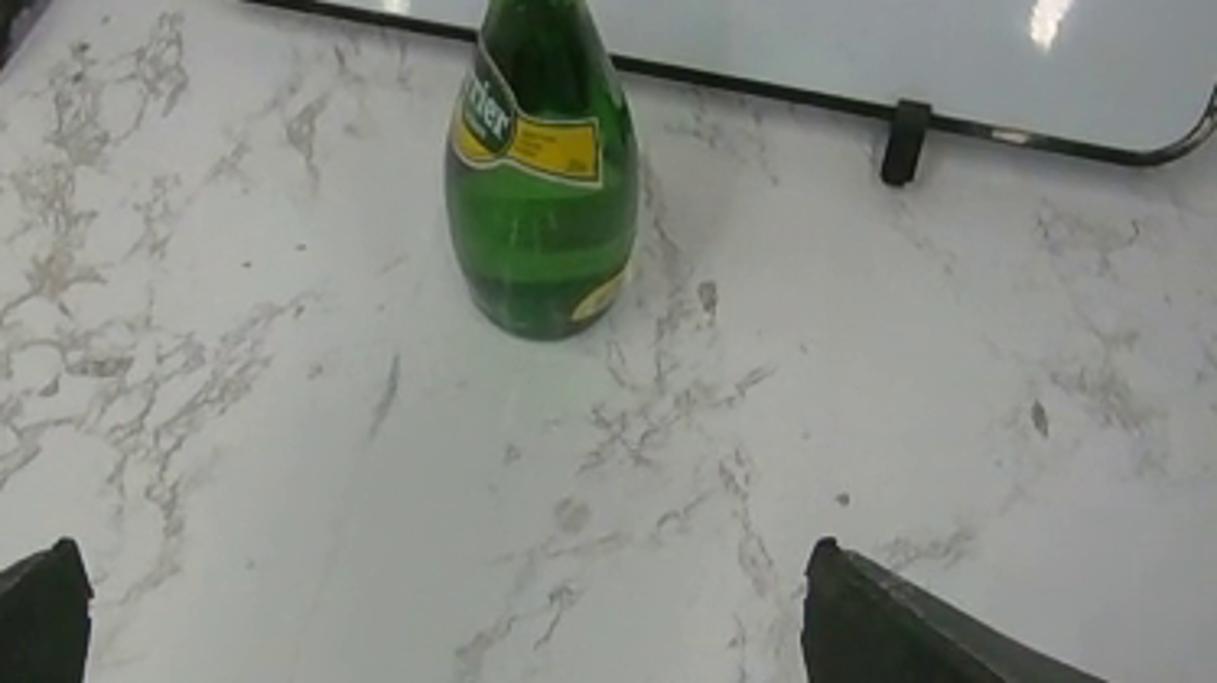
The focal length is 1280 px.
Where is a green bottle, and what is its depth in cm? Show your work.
Location: (545, 190)
Endpoints: (457, 105), (626, 105)
Size in pixels = 626 - 457 = 169 px
Physical size: about 5.3 cm
Distance = focal length * physical size / size in pixels = 1280 * 5.3 / 169 = 40.1 cm
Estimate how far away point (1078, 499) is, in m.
0.447
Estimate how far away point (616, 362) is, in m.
0.485
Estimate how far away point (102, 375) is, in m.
0.499
